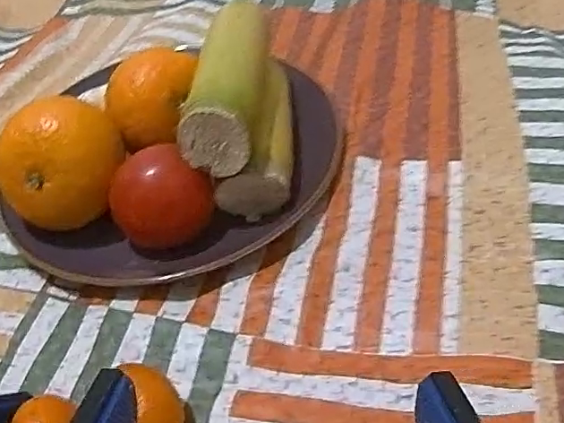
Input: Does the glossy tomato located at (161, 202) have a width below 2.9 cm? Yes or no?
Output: No
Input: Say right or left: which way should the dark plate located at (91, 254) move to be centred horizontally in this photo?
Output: Right
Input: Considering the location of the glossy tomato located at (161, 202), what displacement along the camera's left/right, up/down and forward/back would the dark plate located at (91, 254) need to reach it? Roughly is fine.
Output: 4 cm to the right, 2 cm up, 3 cm back
